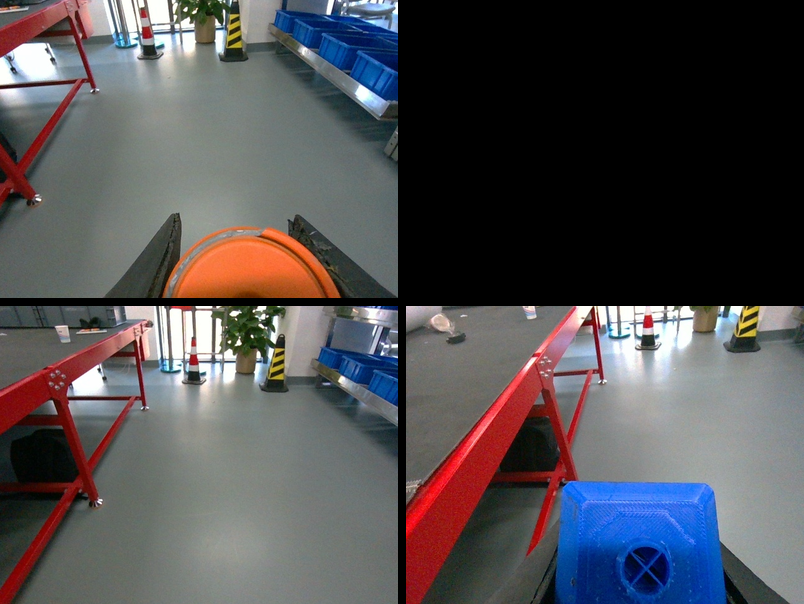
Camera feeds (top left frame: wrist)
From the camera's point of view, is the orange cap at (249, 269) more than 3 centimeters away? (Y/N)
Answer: Y.
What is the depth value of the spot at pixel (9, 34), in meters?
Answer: 1.35 meters.
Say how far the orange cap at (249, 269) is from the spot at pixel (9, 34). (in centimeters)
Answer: 175 centimeters.
